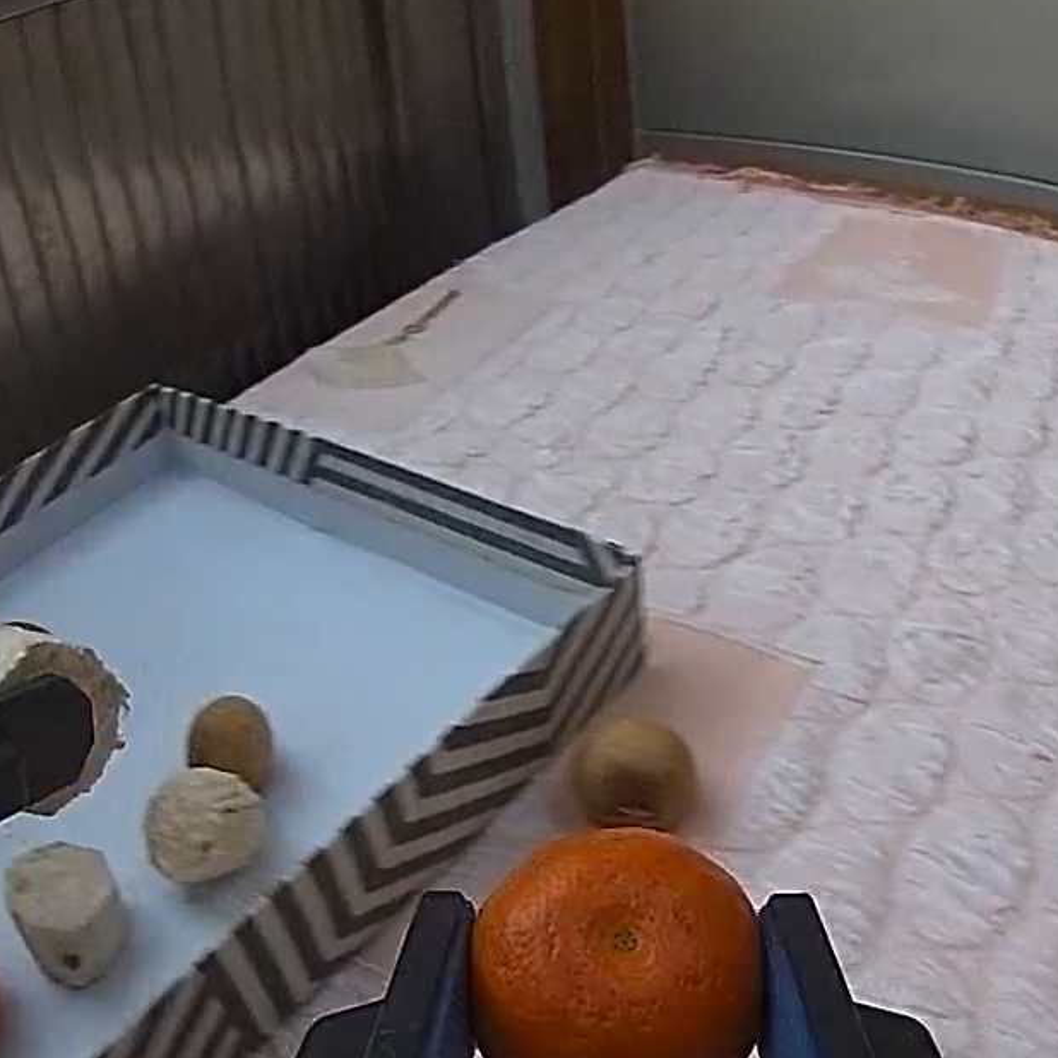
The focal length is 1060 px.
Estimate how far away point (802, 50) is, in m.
0.696
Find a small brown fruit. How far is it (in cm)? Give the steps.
Position in the image: (630, 776)
Endpoints: (572, 768), (695, 775)
Size in the image = √((695 - 572)² + (775 - 768)²) = 123 px
Real size ≈ 2.8 cm
Depth = focal length × real size / size in the image = 1060 × 2.8 / 123 = 24.1 cm
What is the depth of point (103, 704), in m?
0.168
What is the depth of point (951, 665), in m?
0.281
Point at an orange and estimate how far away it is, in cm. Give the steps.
Position in the image: (610, 945)
Endpoints: (469, 977), (760, 977)
Size in the image = 760 - 469 = 291 px
Real size ≈ 3.1 cm
Depth = focal length × real size / size in the image = 1060 × 3.1 / 291 = 11.3 cm
